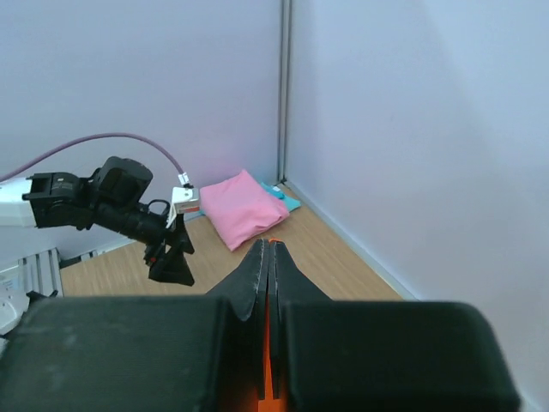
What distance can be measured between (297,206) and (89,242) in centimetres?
62.0

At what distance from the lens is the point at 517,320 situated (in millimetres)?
607

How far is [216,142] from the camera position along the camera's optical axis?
989 mm

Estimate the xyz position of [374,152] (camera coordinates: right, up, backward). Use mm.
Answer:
(229, 124, -780)

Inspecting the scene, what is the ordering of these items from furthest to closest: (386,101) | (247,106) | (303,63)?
(247,106) > (303,63) > (386,101)

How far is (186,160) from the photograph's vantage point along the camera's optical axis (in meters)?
0.97

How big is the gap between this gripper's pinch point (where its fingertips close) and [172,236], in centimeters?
45.2

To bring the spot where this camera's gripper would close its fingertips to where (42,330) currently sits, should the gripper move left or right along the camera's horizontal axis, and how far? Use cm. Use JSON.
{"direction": "left", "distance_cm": 2.0}

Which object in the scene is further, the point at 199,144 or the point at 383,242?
the point at 199,144

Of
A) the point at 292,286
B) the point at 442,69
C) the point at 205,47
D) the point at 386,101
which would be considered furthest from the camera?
the point at 205,47

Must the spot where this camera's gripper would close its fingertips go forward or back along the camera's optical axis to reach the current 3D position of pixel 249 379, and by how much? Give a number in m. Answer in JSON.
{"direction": "back", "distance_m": 0.083}

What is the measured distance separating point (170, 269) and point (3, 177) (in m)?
0.48

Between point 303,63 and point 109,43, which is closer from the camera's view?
point 109,43

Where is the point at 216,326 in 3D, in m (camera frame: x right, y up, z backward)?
(-0.007, -0.014, -0.038)

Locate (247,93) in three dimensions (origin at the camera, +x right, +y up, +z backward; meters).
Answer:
(-0.080, 0.317, -0.946)

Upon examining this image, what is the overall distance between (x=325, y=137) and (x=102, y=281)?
68.9 centimetres

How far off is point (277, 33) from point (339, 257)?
2.042ft

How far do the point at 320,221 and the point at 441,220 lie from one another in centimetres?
39.3

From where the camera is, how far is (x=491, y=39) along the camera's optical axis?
0.50 meters

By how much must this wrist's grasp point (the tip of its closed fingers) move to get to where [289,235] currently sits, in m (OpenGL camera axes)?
(0.042, -0.068, -0.823)

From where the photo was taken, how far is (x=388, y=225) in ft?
2.69

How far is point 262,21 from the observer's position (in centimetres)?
84.7

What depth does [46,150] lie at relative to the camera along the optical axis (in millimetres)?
764

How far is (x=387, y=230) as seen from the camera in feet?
2.72

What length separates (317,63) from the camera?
847 millimetres

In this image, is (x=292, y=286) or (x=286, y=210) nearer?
(x=292, y=286)

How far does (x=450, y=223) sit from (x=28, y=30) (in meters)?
0.89
